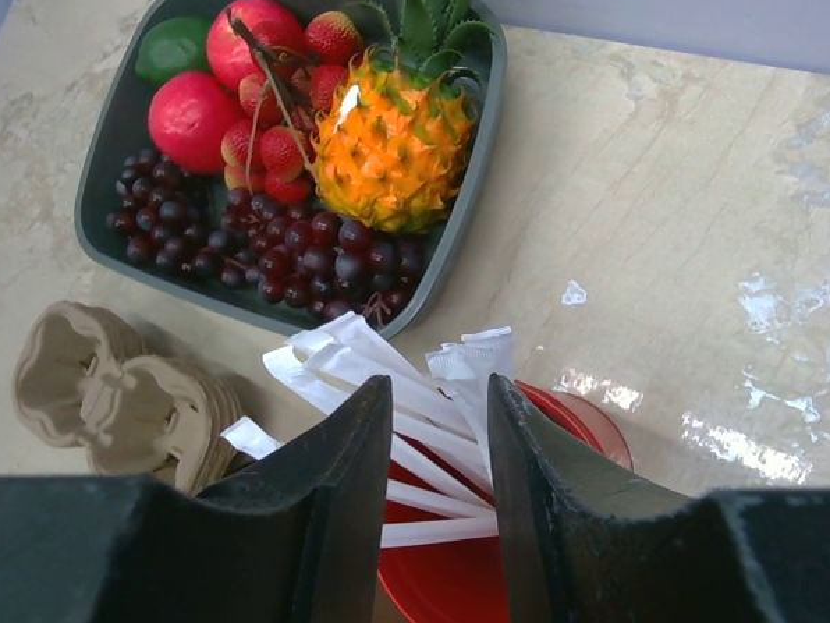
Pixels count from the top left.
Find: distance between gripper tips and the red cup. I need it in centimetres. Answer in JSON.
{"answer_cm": 14.5}
